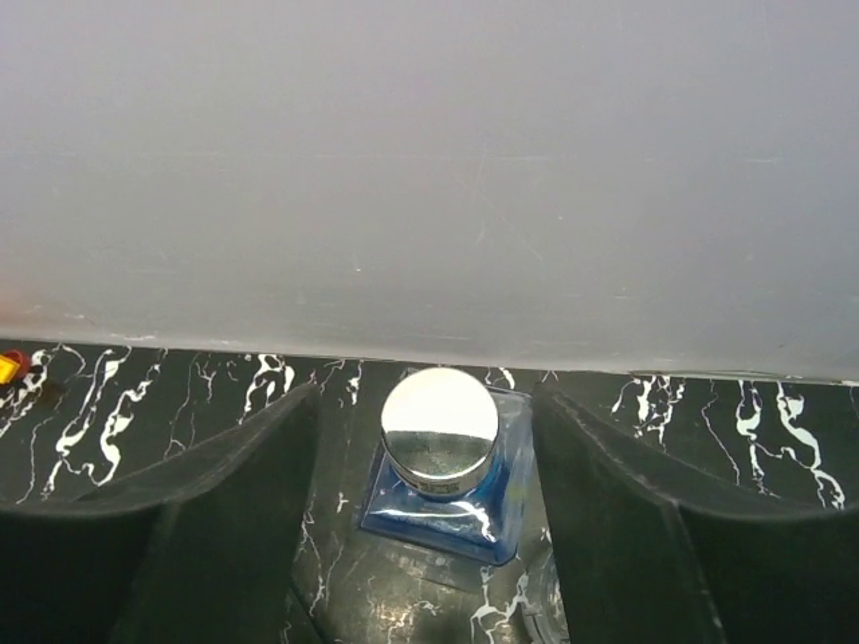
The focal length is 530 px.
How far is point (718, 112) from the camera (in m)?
0.258
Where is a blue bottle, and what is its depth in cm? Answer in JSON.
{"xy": [454, 459], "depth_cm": 14.1}
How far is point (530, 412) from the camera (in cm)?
19.1
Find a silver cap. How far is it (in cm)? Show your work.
Location: (439, 415)
Edge pixels: (440, 368), (440, 495)
Apparent size = 495 - 368 = 127 px
Real size ≈ 3.6 cm
Depth = focal length * real size / apparent size = 530 * 3.6 / 127 = 15.0 cm
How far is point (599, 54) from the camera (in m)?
0.238
